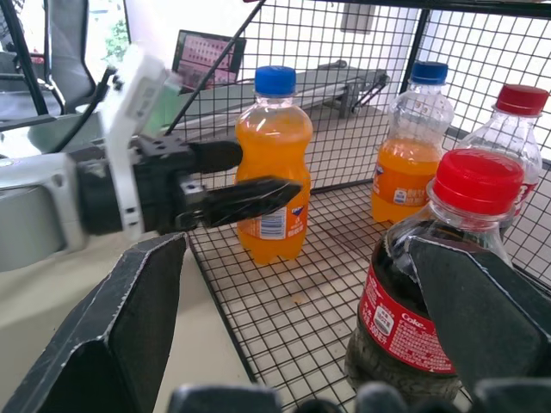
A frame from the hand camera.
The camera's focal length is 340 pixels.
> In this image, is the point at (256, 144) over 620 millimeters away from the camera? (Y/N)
N
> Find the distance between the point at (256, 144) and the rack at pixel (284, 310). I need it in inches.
5.3 inches
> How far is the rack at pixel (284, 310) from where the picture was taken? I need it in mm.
I'd estimate 277 millimeters.
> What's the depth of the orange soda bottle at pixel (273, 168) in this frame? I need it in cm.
Around 25.8 centimeters.
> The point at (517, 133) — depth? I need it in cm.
I'd say 25.0 centimeters.
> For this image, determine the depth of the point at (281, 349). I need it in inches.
About 9.8 inches from the camera.
